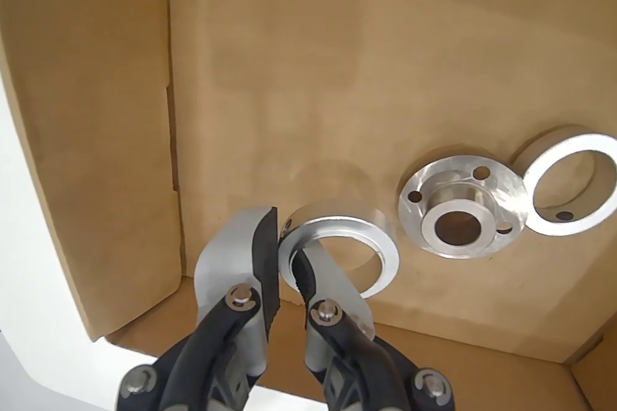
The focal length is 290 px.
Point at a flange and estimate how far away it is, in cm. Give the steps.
Position in the image: (462, 205)
Edge pixels: (463, 155), (463, 258)
Apparent size = 258 − 155 = 103 px
Real size ≈ 4.6 cm
Distance from the camera = focal length × real size / apparent size = 290 × 4.6 / 103 = 13.0 cm
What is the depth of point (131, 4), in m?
0.112
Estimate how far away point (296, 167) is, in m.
0.158
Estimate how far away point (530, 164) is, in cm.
12.4
